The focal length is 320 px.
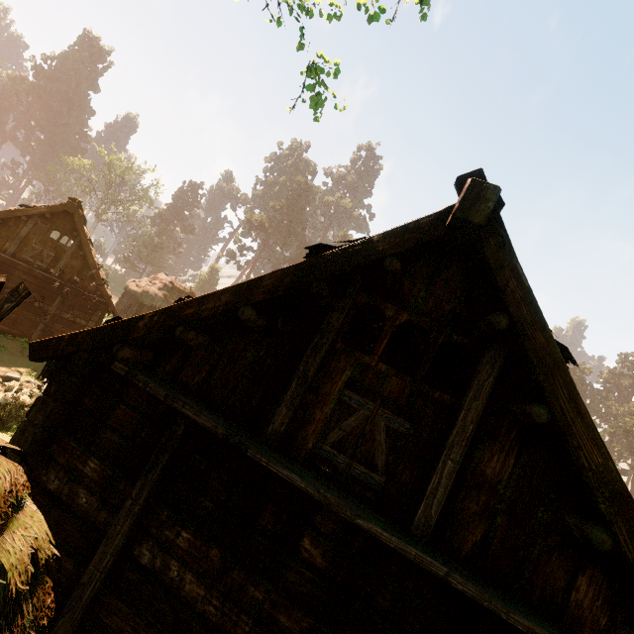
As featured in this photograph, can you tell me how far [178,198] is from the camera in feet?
204

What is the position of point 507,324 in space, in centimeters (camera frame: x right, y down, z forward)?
(220, 9, 366)

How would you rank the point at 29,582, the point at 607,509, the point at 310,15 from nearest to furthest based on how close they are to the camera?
the point at 29,582 → the point at 607,509 → the point at 310,15

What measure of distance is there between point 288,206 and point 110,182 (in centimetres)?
3488

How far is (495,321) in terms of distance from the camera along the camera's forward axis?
12.1 ft

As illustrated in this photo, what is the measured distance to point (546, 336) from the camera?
356 cm

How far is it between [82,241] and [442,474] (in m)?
21.4

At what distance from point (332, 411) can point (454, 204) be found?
319 cm

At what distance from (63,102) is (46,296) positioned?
73630mm

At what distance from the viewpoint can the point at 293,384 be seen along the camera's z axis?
428cm

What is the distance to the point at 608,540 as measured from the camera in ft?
9.99

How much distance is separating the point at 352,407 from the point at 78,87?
92814 mm

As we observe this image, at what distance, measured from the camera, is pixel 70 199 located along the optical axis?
1725cm

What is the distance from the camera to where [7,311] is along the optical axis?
1845 millimetres

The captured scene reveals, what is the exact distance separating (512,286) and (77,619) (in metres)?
6.41

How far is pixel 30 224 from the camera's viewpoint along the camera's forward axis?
16906 millimetres

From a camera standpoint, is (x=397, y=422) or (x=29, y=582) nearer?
(x=29, y=582)

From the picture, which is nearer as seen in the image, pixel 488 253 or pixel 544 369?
pixel 544 369

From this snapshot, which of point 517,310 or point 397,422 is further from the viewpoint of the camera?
point 397,422

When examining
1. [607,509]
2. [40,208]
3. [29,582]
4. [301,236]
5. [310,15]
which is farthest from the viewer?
[301,236]

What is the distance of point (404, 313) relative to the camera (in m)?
4.37

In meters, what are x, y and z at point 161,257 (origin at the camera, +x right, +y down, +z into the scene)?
(-29.71, -11.49, 60.75)

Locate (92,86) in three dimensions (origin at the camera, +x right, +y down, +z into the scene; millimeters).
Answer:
(-46804, -48044, 66125)
